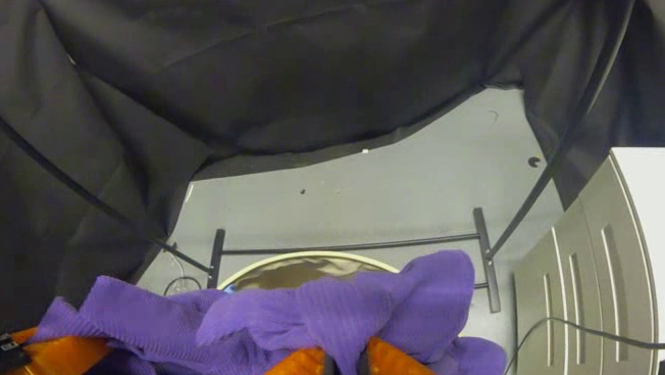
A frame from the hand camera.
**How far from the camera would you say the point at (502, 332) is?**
29 inches

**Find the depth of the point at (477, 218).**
38 inches

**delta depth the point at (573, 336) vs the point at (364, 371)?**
10 inches

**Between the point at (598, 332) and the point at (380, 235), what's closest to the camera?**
the point at (598, 332)

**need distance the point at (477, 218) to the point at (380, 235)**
13 inches

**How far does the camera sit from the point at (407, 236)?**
39 inches

